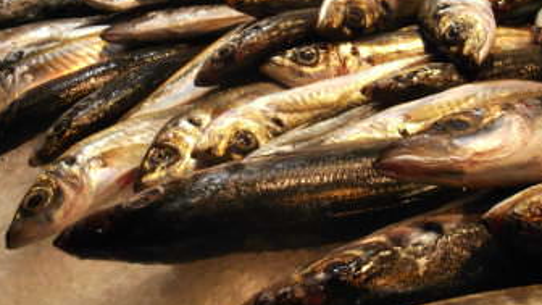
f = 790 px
distance camera the dark grey fish at pixel (252, 207)
[inches] Tell me briefly.

Maybe 16.8 in.

From this vantage point, how far off is the surface at (218, 139) (inches)? Tell me briefly.

The camera is 19.3 in from the surface at (218, 139).

which one closer to camera, the surface at (363, 276) or the surface at (275, 233)? Tell me briefly.

the surface at (363, 276)

please estimate depth for the surface at (362, 186)
[inches] Tell me briefly.

Around 16.5 in.

how far the surface at (363, 276) from the dark grey fish at pixel (252, 207)
[inches] Tell me briefly.

Roughly 3.4 in in a straight line.

how far apart the surface at (218, 139) and the surface at (362, 186)
[inches] Tell me briefly.

Roughly 4.5 in in a straight line.

